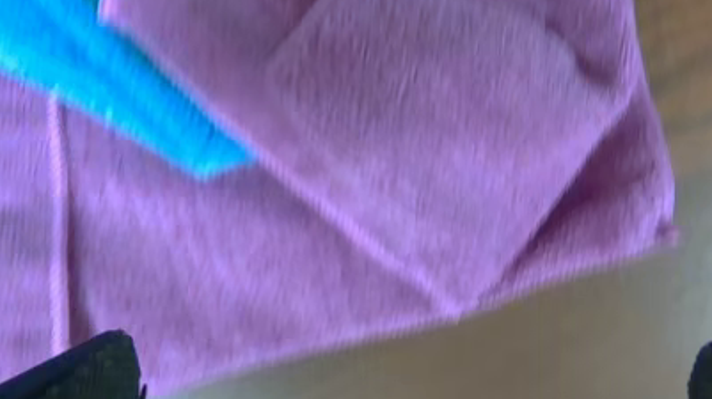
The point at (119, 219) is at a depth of 0.21 meters.
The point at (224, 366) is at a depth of 0.22 meters.
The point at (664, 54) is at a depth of 0.24 meters.
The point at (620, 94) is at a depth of 0.20 meters.
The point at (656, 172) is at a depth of 0.22 meters.
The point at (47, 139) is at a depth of 0.20 meters.
